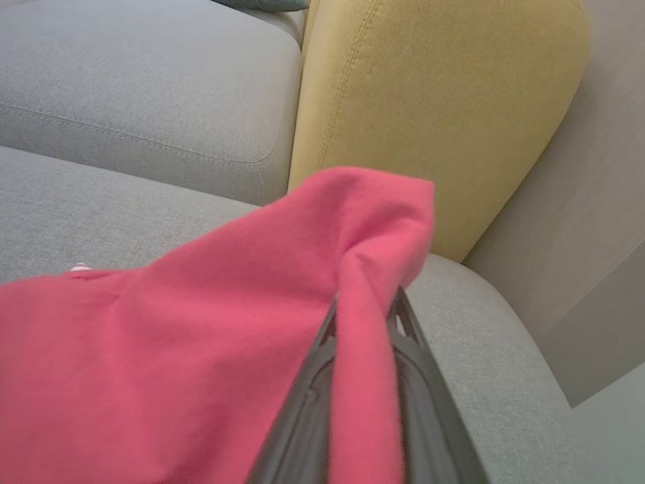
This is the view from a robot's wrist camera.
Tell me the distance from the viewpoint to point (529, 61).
Roughly 34.6 cm from the viewpoint.
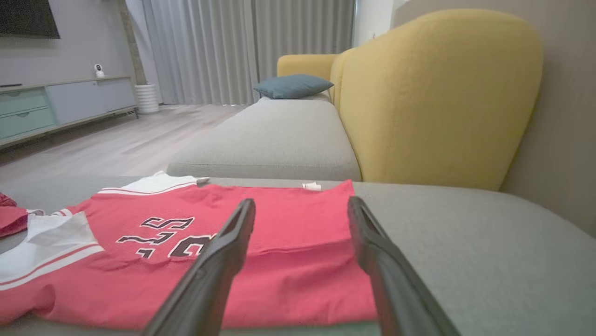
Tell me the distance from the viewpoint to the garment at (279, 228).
Roughly 28.4 cm from the viewpoint.
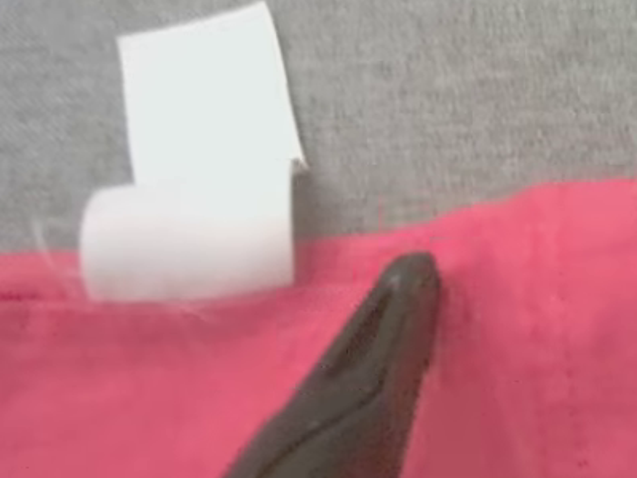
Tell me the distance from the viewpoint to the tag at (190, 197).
Roughly 11.6 cm from the viewpoint.
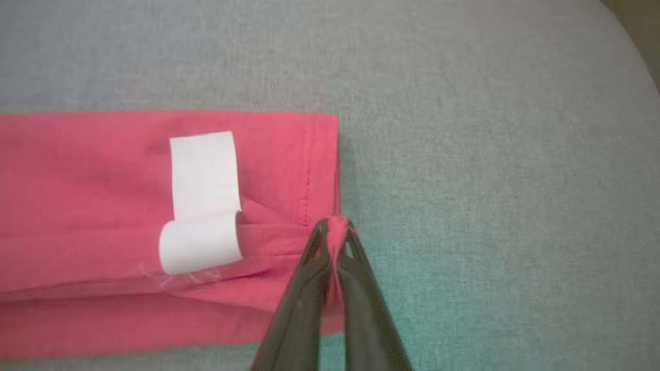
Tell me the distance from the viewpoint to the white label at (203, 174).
Roughly 10.1 cm from the viewpoint.
